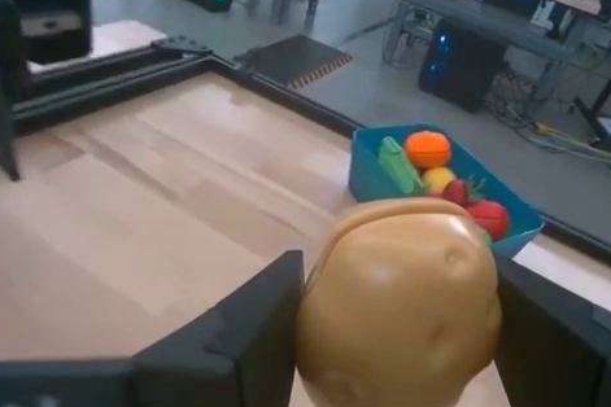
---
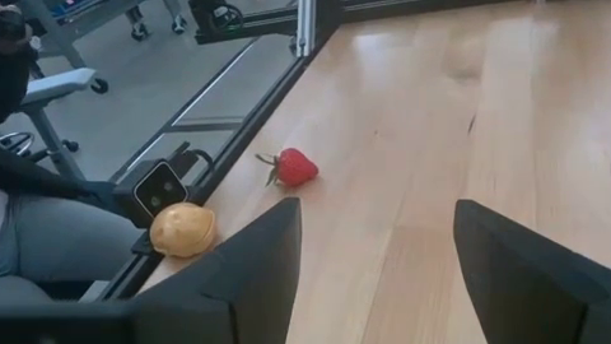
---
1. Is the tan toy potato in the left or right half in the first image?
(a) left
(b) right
b
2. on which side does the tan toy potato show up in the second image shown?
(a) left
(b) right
a
